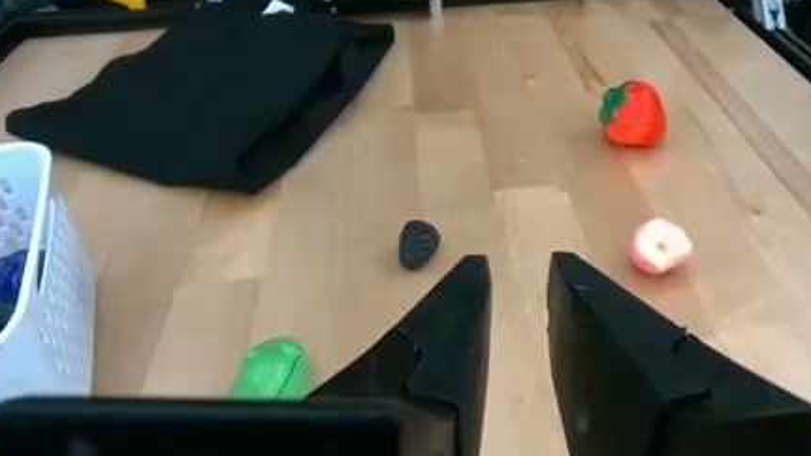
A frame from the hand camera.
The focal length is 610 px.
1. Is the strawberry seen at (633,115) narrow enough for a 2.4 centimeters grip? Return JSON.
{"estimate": false}
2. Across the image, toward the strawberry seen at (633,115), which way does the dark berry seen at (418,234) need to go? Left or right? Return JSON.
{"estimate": "right"}
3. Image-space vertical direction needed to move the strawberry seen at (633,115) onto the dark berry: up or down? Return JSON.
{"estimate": "down"}
